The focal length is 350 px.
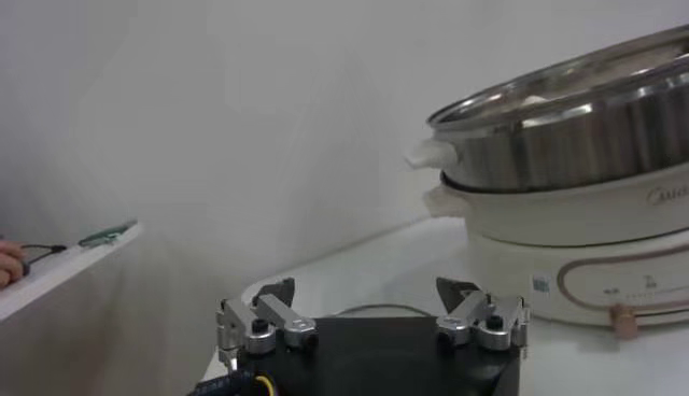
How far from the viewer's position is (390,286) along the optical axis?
527mm

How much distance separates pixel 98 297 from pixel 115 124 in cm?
37.3

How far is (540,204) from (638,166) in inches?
2.81

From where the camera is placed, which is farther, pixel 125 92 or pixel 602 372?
pixel 125 92

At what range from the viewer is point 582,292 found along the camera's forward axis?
307mm

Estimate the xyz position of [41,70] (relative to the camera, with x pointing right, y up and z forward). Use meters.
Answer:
(-0.551, 0.235, 0.629)

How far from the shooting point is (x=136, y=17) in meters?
0.614

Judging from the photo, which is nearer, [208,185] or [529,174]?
[529,174]

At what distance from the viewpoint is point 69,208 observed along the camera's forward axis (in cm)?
69.5

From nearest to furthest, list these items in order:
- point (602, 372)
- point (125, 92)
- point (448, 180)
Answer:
point (602, 372), point (448, 180), point (125, 92)

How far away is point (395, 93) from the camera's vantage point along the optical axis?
0.667 metres

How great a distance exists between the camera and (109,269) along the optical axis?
73.2cm

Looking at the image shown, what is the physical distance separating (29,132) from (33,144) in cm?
2.2

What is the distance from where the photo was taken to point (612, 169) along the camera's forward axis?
0.859 feet

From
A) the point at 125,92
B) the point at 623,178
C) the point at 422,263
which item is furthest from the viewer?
the point at 125,92

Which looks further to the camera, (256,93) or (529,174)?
(256,93)

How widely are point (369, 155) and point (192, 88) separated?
0.354m

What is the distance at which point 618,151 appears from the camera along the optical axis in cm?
25.6

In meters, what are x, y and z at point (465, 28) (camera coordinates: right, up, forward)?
(0.215, 0.315, 0.641)

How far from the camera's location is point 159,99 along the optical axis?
2.137 feet

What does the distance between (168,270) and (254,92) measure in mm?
411

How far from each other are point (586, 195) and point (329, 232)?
513 millimetres

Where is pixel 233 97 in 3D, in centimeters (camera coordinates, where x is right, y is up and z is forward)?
(-21.4, 19.3, 65.6)
